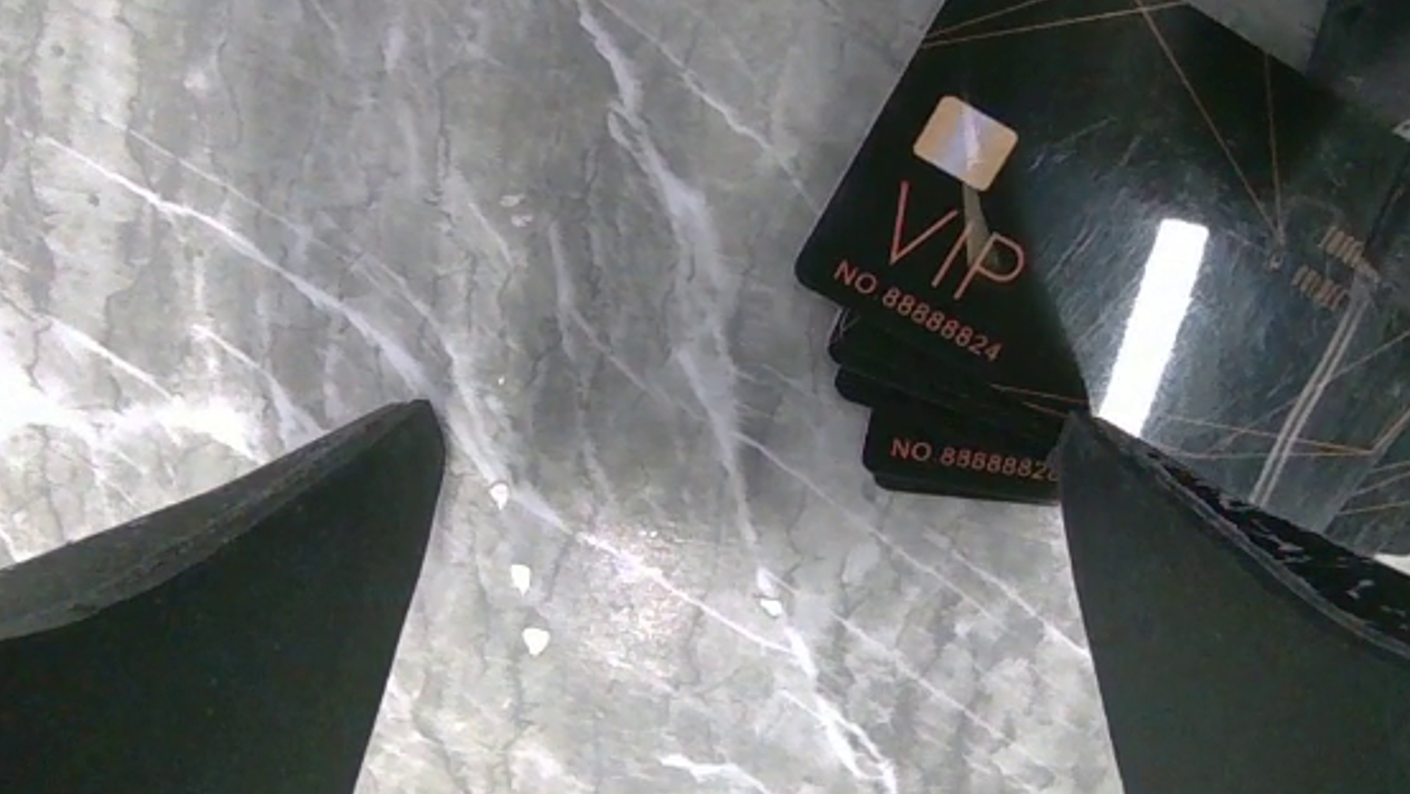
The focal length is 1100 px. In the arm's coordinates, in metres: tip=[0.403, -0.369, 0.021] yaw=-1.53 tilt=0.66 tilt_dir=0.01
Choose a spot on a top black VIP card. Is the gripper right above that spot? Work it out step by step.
Top black VIP card: at (1105, 197)
Where the gripper would land: (747, 419)
Gap right in the image ≈ 0.047 m
Gap up in the image ≈ 0.032 m
Image right, in the arm's axes = (cos(yaw), sin(yaw)) = (cos(-1.53), sin(-1.53)) = (0.041, -0.999)
Image up, in the arm's axes = (-sin(yaw), cos(yaw)) = (0.999, 0.041)
Move = gap right × image right + gap up × image up = 0.047 × (0.041, -0.999) + 0.032 × (0.999, 0.041) = (0.034, -0.046) m
Target = tip + move = (0.403, -0.369) + (0.034, -0.046) = (0.437, -0.415) m
Distance to move = √(0.034² + (-0.046)²) = 0.057 m
Lined up (within 0.02 m)? 0.057 ≥ 0.02, so no
